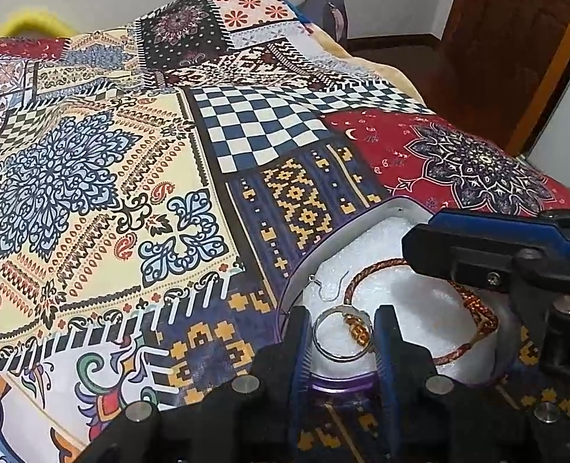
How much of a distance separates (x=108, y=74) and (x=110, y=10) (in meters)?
0.86

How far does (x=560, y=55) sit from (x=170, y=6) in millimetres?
1041

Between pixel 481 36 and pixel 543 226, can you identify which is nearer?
pixel 543 226

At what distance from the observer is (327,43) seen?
1.743 feet

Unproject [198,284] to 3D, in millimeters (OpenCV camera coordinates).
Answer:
(-45, 27, 179)

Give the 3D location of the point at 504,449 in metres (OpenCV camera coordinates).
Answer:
(0.045, 0.049, 0.055)

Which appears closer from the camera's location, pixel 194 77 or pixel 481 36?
pixel 194 77

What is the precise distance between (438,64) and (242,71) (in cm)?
168.3

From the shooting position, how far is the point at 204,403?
75 mm

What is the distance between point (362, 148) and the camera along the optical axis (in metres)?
0.23

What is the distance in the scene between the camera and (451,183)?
21.1 cm

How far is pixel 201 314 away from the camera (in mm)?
168

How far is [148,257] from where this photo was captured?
7.35 inches

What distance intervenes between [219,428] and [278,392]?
19 mm

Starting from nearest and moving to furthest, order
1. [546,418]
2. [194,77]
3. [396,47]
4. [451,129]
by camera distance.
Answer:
[546,418], [451,129], [194,77], [396,47]

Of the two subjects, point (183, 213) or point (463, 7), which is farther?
point (463, 7)

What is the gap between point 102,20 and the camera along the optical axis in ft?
3.19

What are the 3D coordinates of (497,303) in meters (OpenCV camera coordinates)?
(0.090, 0.032, 0.130)

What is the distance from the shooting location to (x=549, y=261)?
7.5cm

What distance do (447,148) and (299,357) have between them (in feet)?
0.68

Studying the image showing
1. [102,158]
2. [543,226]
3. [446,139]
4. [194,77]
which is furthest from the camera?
[194,77]

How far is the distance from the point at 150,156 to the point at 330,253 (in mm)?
142

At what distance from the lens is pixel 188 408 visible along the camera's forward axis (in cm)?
7.6
